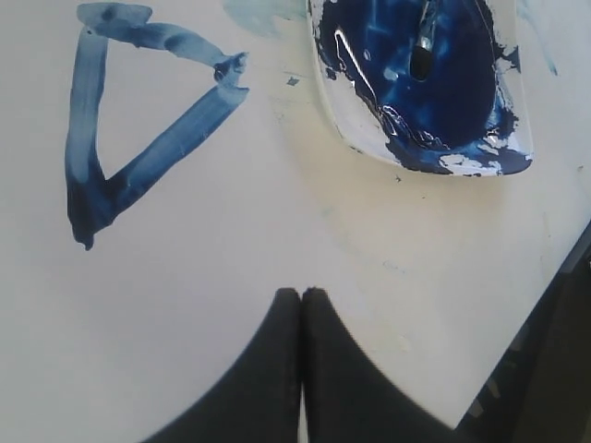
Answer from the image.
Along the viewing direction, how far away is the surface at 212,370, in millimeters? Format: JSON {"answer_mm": 253}
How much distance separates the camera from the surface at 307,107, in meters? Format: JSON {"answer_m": 0.305}
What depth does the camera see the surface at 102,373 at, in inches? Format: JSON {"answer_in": 8.9}
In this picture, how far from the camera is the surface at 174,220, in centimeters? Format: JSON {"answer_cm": 24.8}
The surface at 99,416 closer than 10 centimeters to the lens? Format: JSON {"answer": false}
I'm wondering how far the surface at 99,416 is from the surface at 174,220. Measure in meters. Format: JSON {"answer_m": 0.102}
